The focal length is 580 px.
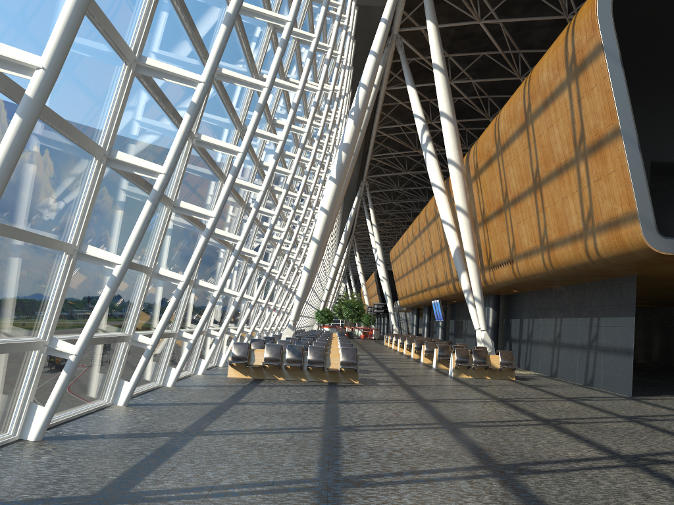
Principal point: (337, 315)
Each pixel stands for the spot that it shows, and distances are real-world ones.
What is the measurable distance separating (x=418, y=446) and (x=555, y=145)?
945 centimetres

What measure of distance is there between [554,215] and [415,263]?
23178mm

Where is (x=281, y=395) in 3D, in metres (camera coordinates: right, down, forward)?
(-1.09, 1.57, 11.38)

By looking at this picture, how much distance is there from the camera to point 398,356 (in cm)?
2804

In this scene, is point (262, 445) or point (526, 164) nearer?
point (262, 445)

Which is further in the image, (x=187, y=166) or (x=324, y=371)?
(x=324, y=371)

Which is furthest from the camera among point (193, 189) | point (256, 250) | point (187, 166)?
point (256, 250)

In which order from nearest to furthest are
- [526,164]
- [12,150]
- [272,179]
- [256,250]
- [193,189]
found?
[12,150] < [193,189] < [526,164] < [272,179] < [256,250]

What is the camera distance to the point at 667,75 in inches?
595

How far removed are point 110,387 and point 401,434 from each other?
465cm

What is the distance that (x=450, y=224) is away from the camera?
23.9 metres

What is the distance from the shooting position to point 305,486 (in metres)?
5.20

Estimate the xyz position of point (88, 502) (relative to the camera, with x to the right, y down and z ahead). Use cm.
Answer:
(-193, 145, 450)

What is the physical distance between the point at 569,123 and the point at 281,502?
443 inches

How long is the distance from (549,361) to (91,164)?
17.1 metres

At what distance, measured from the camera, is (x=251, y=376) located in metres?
14.4

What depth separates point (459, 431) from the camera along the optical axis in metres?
8.36

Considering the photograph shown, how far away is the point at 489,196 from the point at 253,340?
30.0 ft

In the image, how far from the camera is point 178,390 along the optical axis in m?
11.4

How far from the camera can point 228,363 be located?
61.2ft

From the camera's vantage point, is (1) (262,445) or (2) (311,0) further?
(2) (311,0)

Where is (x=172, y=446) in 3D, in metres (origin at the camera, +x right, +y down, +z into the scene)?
(-1.85, 1.48, 6.53)

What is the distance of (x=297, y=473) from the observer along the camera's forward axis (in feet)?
18.5
